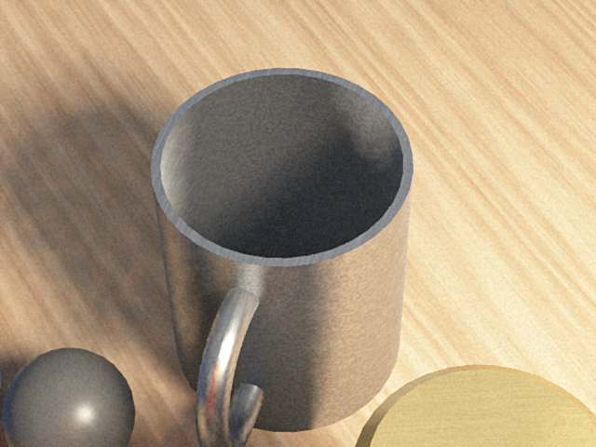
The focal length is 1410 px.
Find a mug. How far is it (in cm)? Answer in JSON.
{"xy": [283, 200], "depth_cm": 50.1}
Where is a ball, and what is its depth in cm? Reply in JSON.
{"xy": [68, 402], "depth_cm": 43.8}
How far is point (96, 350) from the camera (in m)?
0.499
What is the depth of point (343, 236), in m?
0.507
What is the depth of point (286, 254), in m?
0.519
